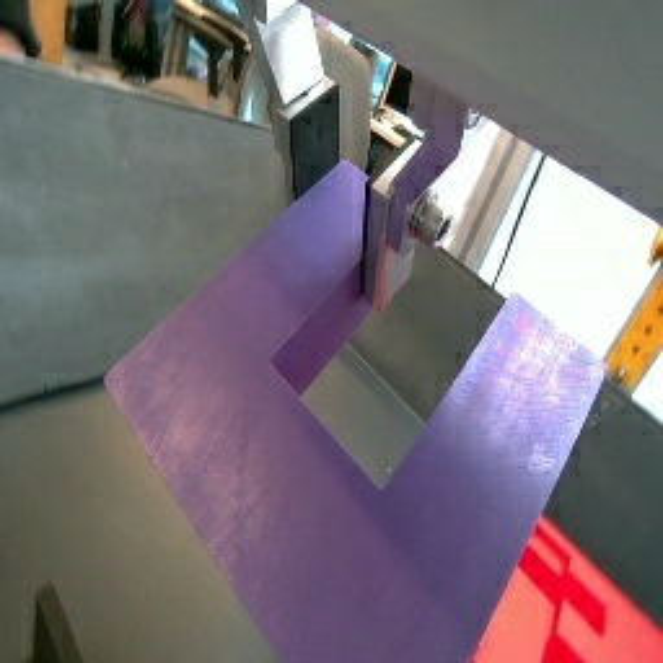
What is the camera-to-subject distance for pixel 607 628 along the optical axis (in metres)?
0.313

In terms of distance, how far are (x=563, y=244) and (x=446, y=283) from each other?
0.595 feet

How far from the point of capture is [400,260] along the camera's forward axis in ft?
0.620

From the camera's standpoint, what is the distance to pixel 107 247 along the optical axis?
36.2 centimetres

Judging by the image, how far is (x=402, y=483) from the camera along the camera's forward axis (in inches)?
5.51

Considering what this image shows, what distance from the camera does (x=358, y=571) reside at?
127 mm

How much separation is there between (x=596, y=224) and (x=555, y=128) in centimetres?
53.2

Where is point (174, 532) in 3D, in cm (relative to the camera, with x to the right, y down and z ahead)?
(-10.6, 10.7, 28.5)

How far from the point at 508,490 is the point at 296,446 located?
0.075 m

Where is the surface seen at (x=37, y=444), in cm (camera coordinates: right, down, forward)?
(-20.6, 6.1, 28.7)

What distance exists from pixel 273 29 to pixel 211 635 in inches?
10.10

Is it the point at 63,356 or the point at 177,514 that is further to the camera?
the point at 63,356

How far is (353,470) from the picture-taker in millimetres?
142

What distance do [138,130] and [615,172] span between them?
1.388 ft

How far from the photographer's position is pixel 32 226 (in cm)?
32.0

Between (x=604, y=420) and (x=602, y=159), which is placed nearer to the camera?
(x=602, y=159)

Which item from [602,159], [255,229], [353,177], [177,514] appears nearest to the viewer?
[602,159]

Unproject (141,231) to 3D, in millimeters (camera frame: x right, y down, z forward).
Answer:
(-177, -72, 389)

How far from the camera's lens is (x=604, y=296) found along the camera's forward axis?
1.715 ft

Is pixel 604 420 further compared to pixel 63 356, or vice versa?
pixel 604 420

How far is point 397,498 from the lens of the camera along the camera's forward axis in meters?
0.137

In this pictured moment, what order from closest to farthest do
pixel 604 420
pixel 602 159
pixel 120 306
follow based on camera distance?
pixel 602 159 → pixel 120 306 → pixel 604 420

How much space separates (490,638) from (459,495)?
19.2 centimetres
